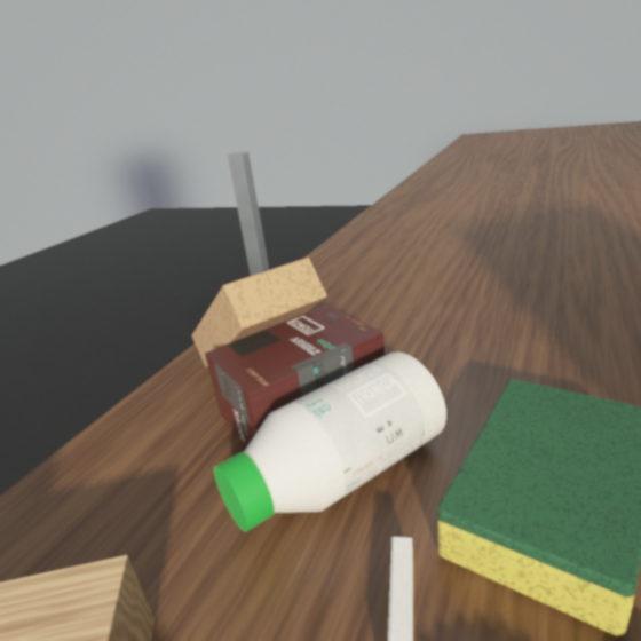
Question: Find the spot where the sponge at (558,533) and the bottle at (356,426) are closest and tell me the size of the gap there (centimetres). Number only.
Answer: 1.9

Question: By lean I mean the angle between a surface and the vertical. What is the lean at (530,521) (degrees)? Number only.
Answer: 90

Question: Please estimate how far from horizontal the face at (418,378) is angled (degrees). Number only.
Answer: 34

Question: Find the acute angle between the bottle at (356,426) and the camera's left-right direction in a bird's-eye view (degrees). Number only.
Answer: 35

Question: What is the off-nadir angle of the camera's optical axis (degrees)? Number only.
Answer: 64

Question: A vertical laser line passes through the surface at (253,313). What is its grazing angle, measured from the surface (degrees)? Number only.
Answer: 36

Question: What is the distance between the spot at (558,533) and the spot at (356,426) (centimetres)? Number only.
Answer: 8.5

